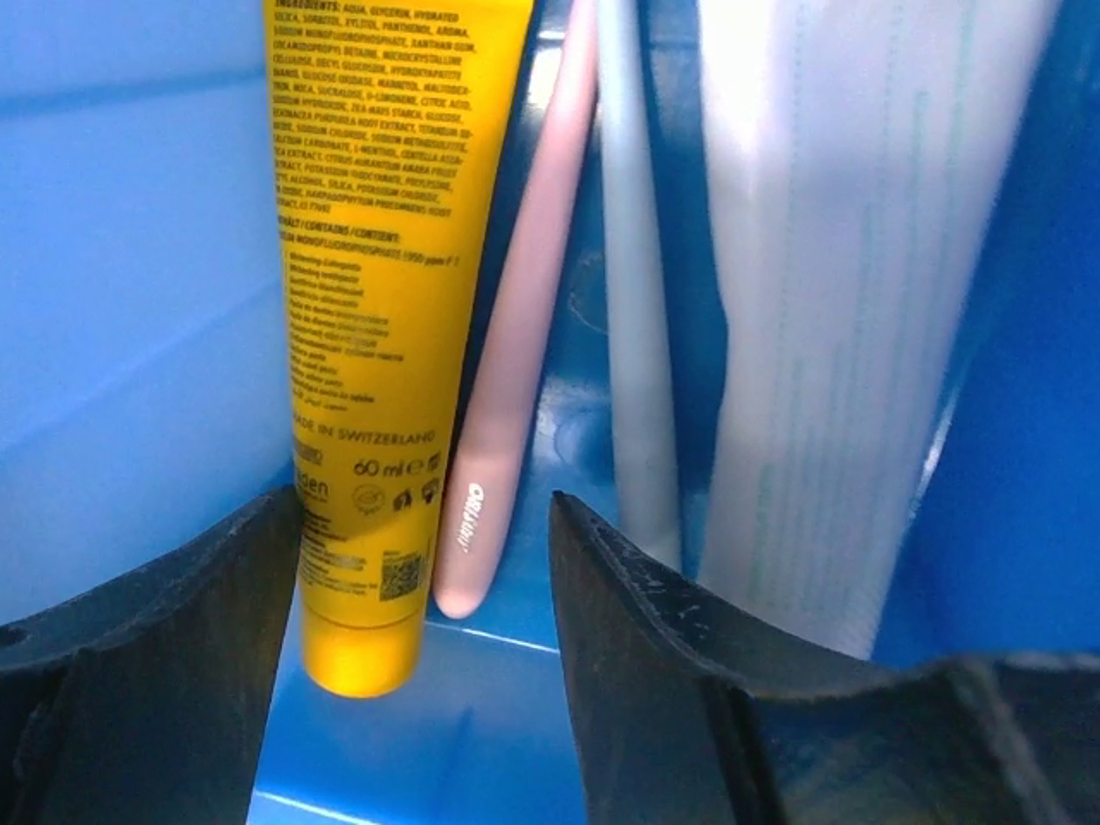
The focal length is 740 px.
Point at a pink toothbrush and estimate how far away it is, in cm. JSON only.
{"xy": [502, 394], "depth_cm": 14.4}
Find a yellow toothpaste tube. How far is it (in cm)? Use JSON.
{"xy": [392, 73], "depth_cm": 11.8}
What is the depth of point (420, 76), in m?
0.118
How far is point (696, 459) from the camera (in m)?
0.144
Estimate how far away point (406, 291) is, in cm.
12.8
